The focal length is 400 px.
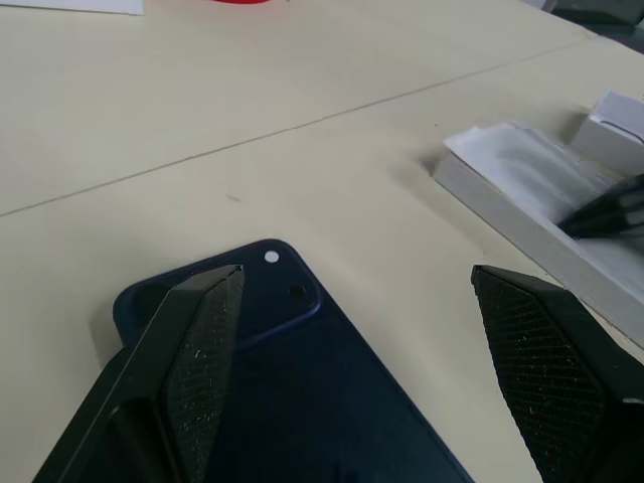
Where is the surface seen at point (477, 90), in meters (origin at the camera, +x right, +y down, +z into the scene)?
(0.146, -0.144, 0.367)

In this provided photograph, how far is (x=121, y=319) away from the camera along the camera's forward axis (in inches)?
5.49

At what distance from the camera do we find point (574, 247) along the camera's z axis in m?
0.204

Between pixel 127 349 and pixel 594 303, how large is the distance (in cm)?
22.2

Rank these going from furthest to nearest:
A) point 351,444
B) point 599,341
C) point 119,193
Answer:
point 119,193
point 351,444
point 599,341

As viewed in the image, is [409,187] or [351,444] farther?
[409,187]

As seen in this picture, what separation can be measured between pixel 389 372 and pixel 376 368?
0.40 inches

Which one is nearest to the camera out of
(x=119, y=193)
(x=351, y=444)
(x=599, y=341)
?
(x=599, y=341)

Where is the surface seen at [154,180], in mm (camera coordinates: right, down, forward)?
(-85, -32, 201)

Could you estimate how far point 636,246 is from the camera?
0.231 m

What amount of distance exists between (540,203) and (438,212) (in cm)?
6.9

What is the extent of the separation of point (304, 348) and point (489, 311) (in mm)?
75

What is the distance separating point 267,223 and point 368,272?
0.055 metres

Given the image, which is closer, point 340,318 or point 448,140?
point 340,318

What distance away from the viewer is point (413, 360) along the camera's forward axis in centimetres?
16.0

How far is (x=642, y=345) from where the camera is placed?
0.193 meters

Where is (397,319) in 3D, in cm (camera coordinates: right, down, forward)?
(3.3, 3.3, 17.3)

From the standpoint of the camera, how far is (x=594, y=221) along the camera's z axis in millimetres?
224

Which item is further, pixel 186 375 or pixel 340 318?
pixel 340 318

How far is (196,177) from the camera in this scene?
210 millimetres

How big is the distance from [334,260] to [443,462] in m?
0.094

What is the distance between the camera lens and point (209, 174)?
0.213 meters

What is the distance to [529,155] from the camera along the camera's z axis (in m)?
0.264
